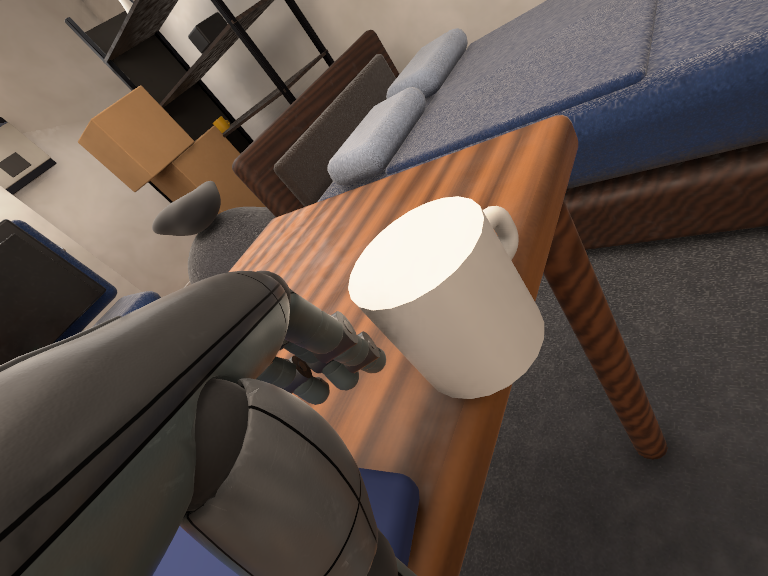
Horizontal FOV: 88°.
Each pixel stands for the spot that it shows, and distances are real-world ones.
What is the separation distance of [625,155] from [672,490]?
2.528ft

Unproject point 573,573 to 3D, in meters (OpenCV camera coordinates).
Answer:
(0.364, 0.549, 0.765)

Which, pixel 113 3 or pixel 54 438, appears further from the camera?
pixel 113 3

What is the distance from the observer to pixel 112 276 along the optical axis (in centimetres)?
333.0

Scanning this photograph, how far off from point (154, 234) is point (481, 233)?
413.7 centimetres

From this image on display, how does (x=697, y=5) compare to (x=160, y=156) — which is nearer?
(x=697, y=5)

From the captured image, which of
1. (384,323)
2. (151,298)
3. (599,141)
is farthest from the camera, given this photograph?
(151,298)

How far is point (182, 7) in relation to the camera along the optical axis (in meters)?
3.042

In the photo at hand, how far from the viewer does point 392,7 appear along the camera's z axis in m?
2.418

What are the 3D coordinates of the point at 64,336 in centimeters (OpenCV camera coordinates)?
(-170.4, 25.9, 212.2)

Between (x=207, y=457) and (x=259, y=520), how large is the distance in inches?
0.65

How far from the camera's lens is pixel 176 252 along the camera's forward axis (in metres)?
3.815

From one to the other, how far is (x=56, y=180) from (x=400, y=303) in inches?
160.91

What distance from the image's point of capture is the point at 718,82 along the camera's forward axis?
834mm

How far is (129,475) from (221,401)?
23mm

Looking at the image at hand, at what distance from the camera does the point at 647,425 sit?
738mm

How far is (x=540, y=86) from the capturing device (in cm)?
119.2

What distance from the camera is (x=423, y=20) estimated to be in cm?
240.1

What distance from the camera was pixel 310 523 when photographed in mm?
83

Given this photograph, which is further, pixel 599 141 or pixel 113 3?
pixel 113 3

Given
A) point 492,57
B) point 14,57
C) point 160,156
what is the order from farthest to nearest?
point 14,57 > point 160,156 > point 492,57

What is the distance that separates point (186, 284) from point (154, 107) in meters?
1.807

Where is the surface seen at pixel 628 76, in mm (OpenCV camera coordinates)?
(584, -505, 951)
